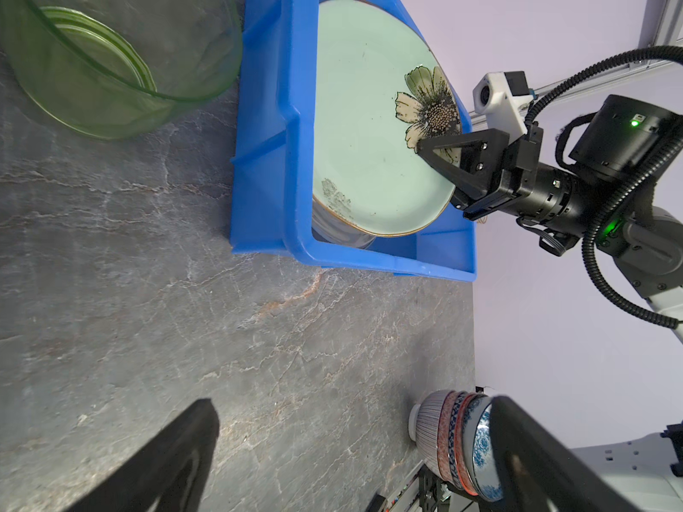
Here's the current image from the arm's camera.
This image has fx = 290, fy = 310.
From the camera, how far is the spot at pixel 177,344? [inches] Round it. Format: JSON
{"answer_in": 8}
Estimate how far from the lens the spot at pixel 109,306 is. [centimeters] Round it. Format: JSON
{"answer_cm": 17}
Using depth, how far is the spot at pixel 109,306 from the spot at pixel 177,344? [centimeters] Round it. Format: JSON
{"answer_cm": 5}
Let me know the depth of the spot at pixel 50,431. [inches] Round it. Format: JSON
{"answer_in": 6}
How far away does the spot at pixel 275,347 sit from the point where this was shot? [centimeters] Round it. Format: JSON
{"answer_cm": 26}
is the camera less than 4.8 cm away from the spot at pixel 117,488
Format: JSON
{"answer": false}
